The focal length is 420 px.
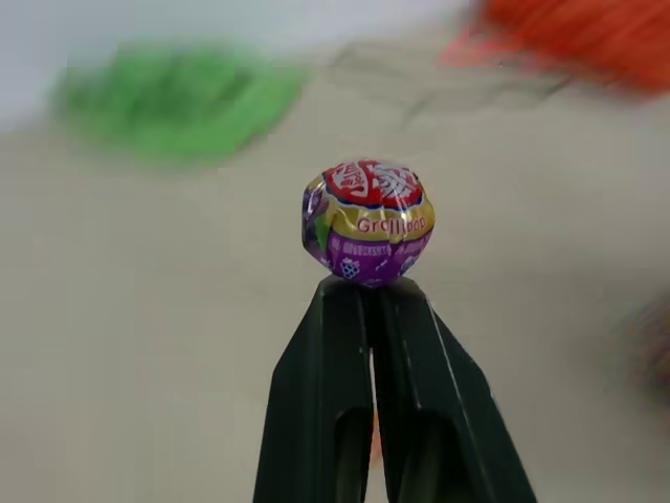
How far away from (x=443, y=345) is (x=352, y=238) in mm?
25

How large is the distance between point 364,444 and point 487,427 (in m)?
0.018

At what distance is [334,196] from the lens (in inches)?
3.19

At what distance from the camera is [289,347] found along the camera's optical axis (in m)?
0.069

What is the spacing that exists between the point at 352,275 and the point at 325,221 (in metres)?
0.012

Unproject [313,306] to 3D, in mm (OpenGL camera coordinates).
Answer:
(-4, -10, -76)

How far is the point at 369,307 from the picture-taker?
0.085 m

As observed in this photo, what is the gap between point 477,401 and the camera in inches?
2.40

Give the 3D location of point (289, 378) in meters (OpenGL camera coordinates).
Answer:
(-0.007, -0.019, -0.064)

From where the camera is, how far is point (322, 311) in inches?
2.86

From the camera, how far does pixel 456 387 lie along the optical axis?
6.2 centimetres

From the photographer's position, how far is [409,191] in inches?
3.19

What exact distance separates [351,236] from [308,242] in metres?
0.012

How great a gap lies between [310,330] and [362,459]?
0.022 metres

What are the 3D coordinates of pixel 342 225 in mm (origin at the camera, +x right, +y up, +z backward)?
(1, 5, -78)

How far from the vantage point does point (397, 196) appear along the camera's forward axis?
0.260 feet

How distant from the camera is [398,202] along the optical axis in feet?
0.258
